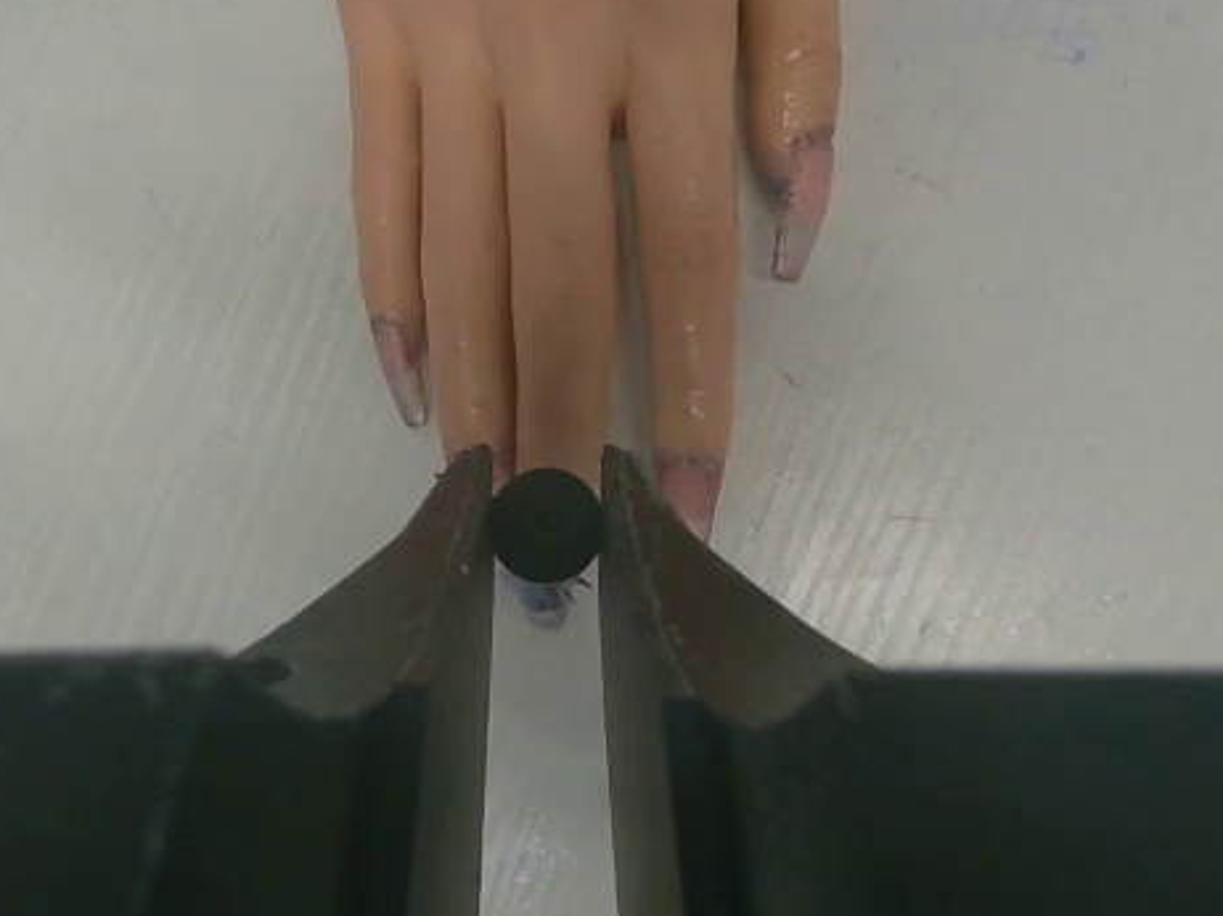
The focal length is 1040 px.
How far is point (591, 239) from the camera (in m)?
0.167
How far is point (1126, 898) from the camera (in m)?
0.030
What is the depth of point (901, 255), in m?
0.186
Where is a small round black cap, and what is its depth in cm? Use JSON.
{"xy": [546, 514], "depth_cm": 12.8}
